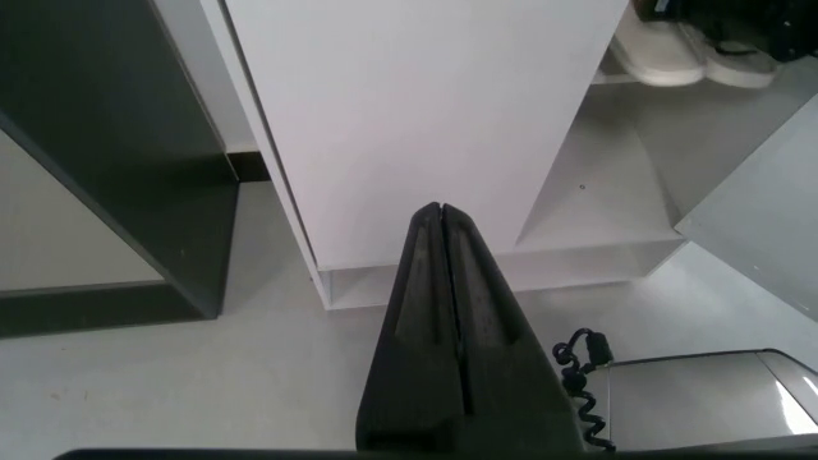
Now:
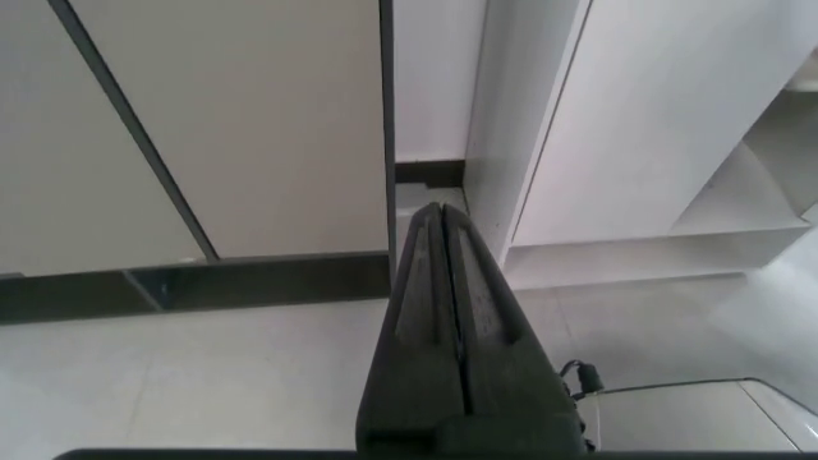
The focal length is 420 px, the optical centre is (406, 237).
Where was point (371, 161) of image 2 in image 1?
[45, 196]
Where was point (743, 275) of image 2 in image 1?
[627, 283]
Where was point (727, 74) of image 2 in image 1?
[502, 80]
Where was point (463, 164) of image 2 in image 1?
hidden
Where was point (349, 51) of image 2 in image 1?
out of view
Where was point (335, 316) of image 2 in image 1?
[139, 339]
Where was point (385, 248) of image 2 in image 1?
[150, 278]
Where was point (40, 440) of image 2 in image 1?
out of view
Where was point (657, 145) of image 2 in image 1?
[443, 165]
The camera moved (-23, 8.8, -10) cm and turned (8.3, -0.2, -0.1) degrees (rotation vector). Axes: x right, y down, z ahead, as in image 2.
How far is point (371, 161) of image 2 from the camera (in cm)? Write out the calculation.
Same point in image 1: (45, 196)
Lens distortion: small
With the camera's turn undone = (45, 196) rotated by (-8.3, 0.2, 0.1) degrees = (49, 256)
Shift in x = 49 - 371 = -322 px
Pixels from centre = 49 - 406 = -357 px
Depth = (focal length · move right - pixels from centre · move ahead) / shift = (420 · (-23) - (-357) · (-10)) / (-322) = (-9660 - 3570) / (-322) = -13230 / (-322) = 41.1 cm
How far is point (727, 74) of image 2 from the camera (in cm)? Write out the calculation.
Same point in image 1: (502, 80)
Lens distortion: small
With the camera's turn undone = (502, 80) rotated by (-8.3, 0.2, 0.1) degrees = (500, 146)
Shift in x = 500 - 727 = -227 px
Pixels from centre = 500 - 406 = 94 px
Depth = (focal length · move right - pixels from centre · move ahead) / shift = (420 · (-23) - 94 · (-10)) / (-227) = (-9660 - (-940)) / (-227) = -8720 / (-227) = 38.4 cm
